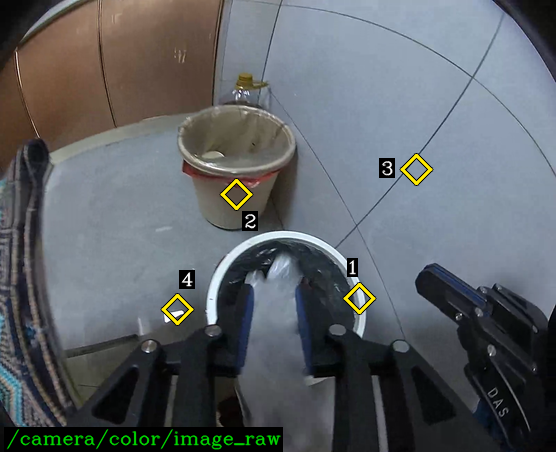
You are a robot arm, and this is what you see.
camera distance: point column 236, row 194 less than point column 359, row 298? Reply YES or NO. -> NO.
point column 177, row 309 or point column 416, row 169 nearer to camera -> Point column 416, row 169.
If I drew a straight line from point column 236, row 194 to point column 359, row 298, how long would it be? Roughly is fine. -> 33 centimeters.
